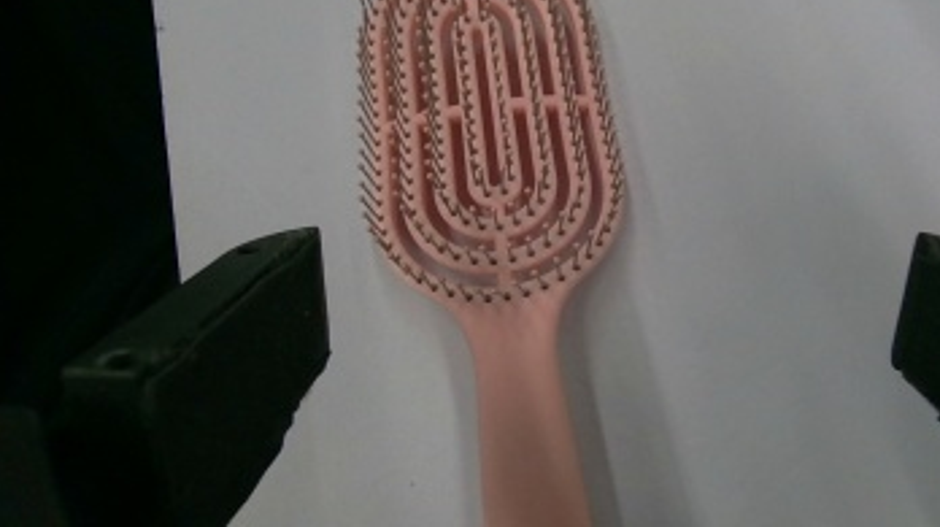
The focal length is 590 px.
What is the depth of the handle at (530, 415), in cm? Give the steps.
Real span ≈ 2.1 cm
Endpoints: (478, 421), (567, 411)
Span in the image = sqrt((567 - 478)^2 + (421 - 411)^2) = 90 px
Depth = focal length * real span / span in the image = 590 * 2.1 / 90 = 13.8 cm
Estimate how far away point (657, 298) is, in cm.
16.6
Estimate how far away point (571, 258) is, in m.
0.15
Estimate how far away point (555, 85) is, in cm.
17.2
